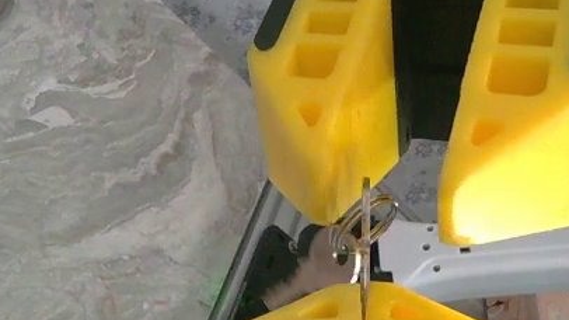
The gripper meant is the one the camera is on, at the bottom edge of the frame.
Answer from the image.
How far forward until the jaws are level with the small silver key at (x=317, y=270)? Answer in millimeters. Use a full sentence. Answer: Only counting the approach direction, the small silver key at (x=317, y=270) is forward of the fingertip plane by 258 millimeters.
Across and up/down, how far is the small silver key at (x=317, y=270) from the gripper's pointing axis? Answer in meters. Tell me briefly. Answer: It's 0.033 meters left and 0.221 meters down.
